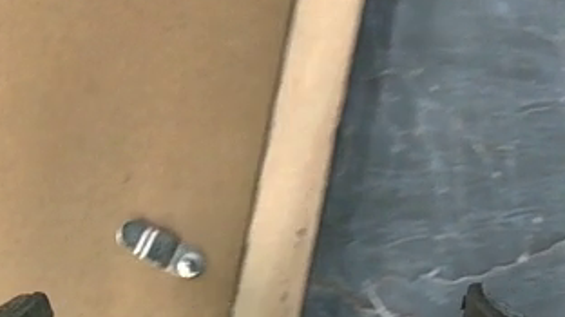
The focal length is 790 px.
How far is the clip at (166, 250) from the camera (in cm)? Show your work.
Physical span: about 2.4 cm
Opposite edges: (121, 228), (204, 269)
Span in pixels = sqrt((204 - 121)^2 + (269 - 228)^2) = 93 px
Distance = focal length * physical span / span in pixels = 790 * 2.4 / 93 = 20.4 cm
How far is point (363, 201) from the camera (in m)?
0.199
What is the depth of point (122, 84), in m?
0.207
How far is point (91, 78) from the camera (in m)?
0.208
